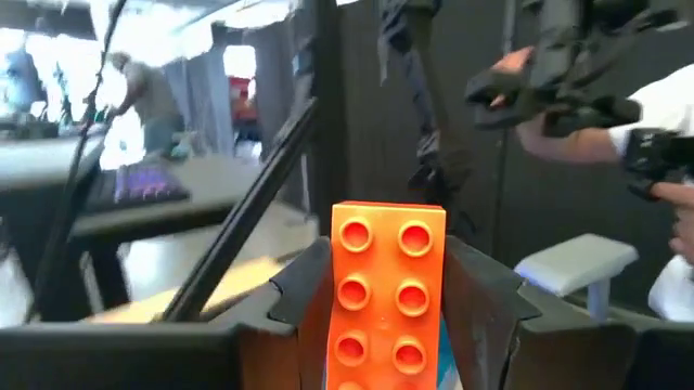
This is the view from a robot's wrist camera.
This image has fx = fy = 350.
Depth-wise, of the spot at pixel (59, 24) and the spot at pixel (293, 121), the nearer is the spot at pixel (293, 121).
Relative to the camera, the spot at pixel (31, 94) sits at a depth of 244.1 cm.
The camera depth at the spot at pixel (502, 251) is 185.1 cm.
